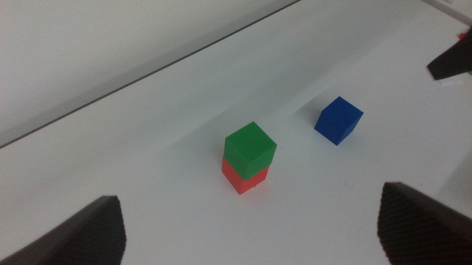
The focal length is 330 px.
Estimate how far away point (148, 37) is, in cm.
69.3
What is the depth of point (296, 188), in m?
0.516
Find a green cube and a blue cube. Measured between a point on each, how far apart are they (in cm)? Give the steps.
Green cube: at (249, 146), depth ≈ 43.7 cm
Blue cube: at (340, 117), depth ≈ 54.1 cm
Gap across the image ≈ 15.7 cm
Depth gap = 54.1 - 43.7 = 10.4 cm
Straight-line distance = sqrt(gap across the image^2 + depth gap^2) = sqrt(15.7^2 + 10.4^2) = 18.8 cm
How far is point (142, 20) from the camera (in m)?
0.656
